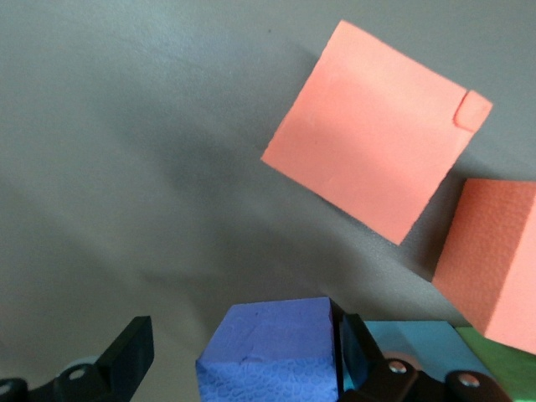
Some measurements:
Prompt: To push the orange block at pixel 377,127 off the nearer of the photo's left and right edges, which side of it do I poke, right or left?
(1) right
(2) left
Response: 2

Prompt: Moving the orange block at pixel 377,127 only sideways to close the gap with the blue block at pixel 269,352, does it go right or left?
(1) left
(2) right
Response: 1

